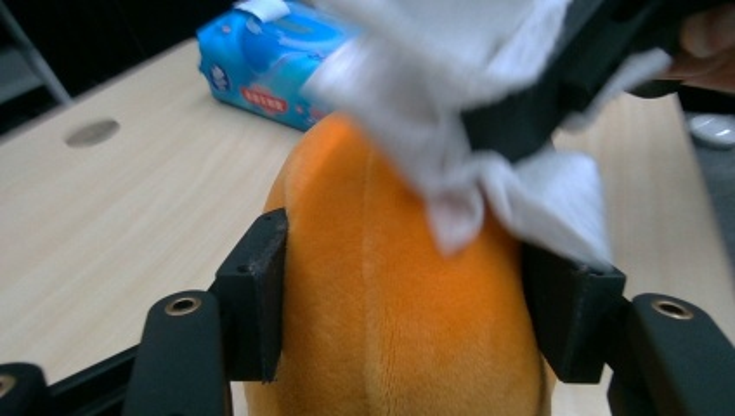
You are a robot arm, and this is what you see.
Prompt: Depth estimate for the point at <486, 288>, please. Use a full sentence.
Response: Looking through the camera, the point at <486, 288> is about 7.5 cm away.

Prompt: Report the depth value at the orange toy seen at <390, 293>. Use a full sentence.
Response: Seen from the camera, the orange toy seen at <390, 293> lies at a depth of 7.3 cm.

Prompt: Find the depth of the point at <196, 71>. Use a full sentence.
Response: In camera coordinates, the point at <196, 71> has a depth of 46.4 cm.

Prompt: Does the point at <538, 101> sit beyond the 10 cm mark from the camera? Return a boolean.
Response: False

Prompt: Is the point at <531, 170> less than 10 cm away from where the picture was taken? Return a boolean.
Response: True

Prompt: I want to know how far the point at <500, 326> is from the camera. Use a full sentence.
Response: The camera is separated from the point at <500, 326> by 7.4 cm.

